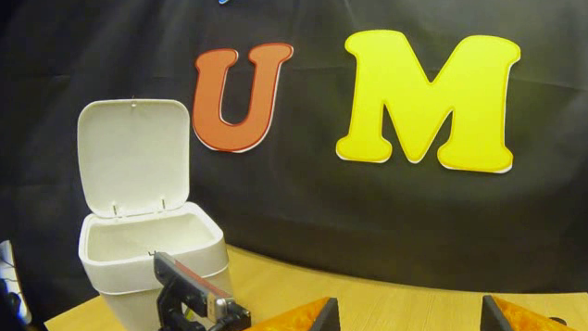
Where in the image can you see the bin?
(143, 265)

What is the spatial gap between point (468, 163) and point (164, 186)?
1.843 feet

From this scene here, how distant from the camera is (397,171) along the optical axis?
0.560 meters

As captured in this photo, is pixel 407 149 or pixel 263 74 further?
pixel 263 74

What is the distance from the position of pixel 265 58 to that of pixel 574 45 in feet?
2.357

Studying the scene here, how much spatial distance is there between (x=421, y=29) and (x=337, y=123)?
11.36 inches

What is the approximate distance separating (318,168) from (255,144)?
7.51 inches

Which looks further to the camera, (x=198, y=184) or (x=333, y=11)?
(x=198, y=184)

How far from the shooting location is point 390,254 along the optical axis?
0.606 m

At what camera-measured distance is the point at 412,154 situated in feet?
1.768

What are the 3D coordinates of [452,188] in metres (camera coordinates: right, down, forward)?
(0.299, 0.051, 0.503)

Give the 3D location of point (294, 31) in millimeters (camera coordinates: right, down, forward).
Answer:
(-29, -371, 682)

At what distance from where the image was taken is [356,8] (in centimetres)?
58.6

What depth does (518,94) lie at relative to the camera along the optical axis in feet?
1.355

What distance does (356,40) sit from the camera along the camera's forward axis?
58.3 cm

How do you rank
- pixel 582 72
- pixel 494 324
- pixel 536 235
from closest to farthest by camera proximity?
pixel 494 324 → pixel 582 72 → pixel 536 235

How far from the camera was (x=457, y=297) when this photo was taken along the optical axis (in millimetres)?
532

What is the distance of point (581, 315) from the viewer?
1.054 feet
